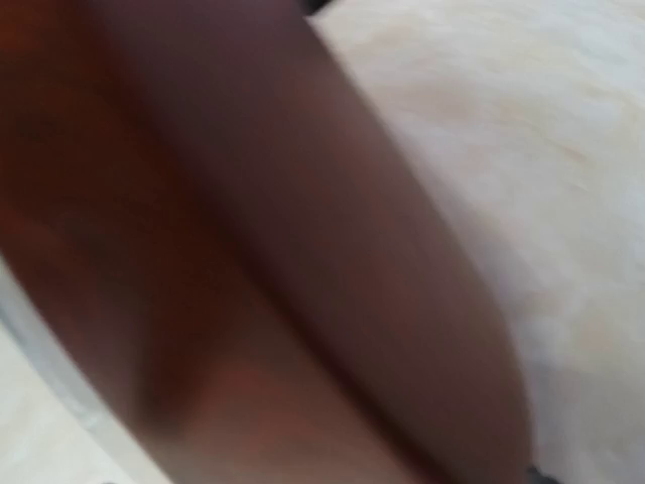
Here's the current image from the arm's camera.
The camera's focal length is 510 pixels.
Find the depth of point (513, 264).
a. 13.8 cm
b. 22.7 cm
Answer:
b
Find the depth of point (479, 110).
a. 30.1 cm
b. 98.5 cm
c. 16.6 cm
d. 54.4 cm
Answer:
a
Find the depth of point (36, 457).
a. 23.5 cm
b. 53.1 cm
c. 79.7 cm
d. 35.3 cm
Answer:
a
